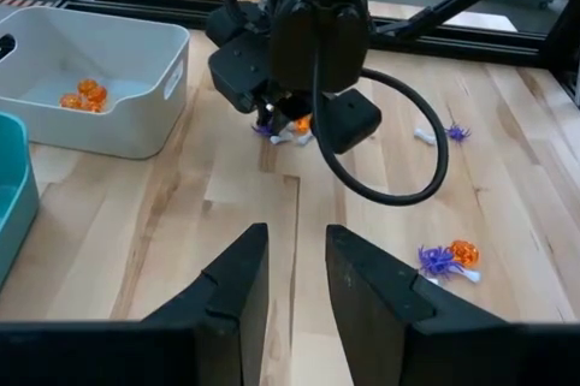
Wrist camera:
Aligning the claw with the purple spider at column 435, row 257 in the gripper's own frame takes 13.2 centimetres right and 12.2 centimetres down.
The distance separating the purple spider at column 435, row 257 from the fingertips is 25.8 centimetres.
